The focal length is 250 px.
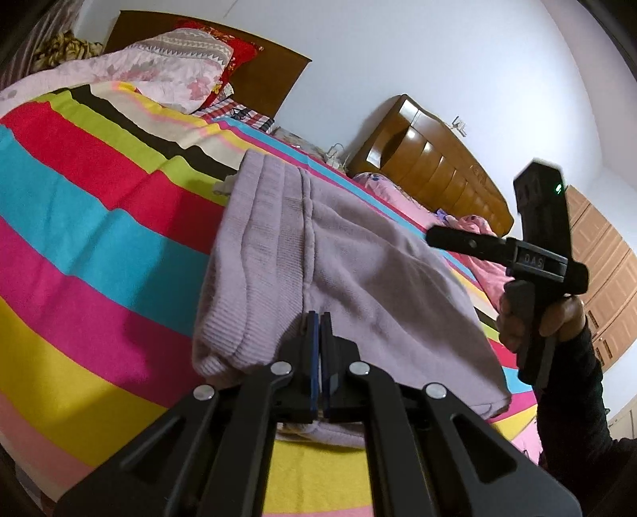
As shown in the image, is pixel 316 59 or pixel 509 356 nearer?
pixel 509 356

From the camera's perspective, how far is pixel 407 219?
59.0cm

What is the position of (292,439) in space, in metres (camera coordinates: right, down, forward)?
(-0.012, 0.088, 0.100)

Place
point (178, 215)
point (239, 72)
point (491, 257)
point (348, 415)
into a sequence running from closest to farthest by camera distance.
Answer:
1. point (348, 415)
2. point (491, 257)
3. point (178, 215)
4. point (239, 72)

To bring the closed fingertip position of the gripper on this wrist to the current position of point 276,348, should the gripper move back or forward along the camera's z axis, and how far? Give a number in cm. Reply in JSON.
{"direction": "back", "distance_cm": 3.1}

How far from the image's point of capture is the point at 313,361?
0.09m

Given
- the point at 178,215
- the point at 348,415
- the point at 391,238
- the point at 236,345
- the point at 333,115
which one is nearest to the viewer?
the point at 348,415

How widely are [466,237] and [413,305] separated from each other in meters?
0.07

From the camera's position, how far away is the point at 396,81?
1211 mm

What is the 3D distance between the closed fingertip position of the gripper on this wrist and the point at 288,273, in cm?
3.3

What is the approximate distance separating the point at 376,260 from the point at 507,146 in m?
2.33

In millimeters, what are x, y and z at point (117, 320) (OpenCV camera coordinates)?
(-104, 30, 95)

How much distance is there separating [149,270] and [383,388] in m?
0.14

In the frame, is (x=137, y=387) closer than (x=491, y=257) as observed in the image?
Yes

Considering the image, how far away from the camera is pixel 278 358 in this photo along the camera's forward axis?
0.09 meters

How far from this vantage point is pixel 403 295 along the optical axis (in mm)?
182

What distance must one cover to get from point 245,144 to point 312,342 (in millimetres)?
351

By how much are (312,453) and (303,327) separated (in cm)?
7.3

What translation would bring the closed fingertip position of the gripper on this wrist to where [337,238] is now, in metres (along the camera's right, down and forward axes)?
(0.014, -0.052, 0.041)

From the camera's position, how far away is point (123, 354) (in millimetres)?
87

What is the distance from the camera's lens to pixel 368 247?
0.603ft

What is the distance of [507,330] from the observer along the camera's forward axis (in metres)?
0.18

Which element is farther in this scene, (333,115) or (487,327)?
(333,115)

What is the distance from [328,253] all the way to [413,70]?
1.71 m

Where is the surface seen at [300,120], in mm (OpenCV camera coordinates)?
(-105, -905, 1374)

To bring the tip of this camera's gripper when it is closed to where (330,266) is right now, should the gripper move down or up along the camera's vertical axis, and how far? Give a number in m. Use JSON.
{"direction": "up", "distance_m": 0.033}

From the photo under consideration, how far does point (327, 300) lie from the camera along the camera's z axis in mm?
140
